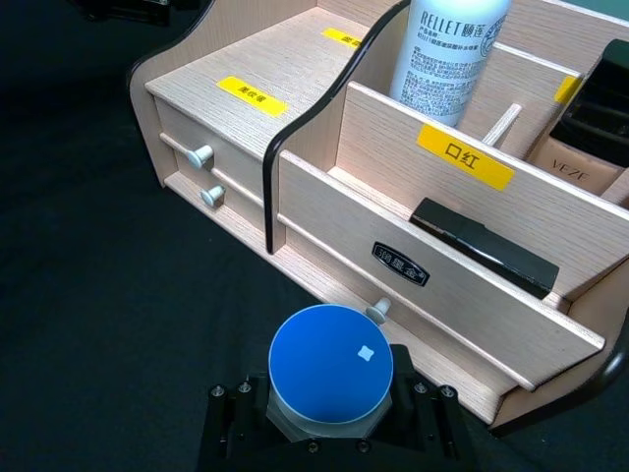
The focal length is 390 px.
[INFO] the watermelon frost near (331, 366) distance to camera: 147 mm
[INFO] farther target (the surface at (49, 136), the surface at (513, 18)): the surface at (49, 136)
[INFO] sensor-to-surface at (276, 264) distance: 254 mm
[INFO] estimated depth of the surface at (29, 60): 394 mm
[INFO] the surface at (253, 248) distance to camera: 262 mm
[INFO] the surface at (102, 250) camera distance: 258 mm
[INFO] distance from camera to the surface at (105, 182): 295 mm
